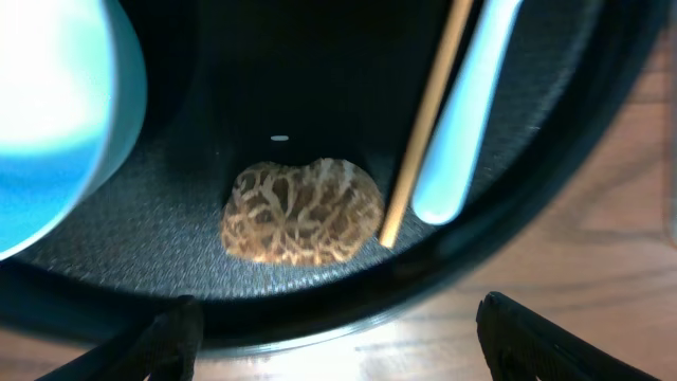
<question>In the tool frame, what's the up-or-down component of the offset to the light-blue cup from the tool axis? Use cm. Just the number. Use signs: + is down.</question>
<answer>-5.2</answer>
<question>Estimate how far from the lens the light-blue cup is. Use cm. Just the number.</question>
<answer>12.6</answer>
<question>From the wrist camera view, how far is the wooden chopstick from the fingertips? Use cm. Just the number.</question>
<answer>7.3</answer>
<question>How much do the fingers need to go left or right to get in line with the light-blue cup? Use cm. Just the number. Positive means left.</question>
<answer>9.9</answer>
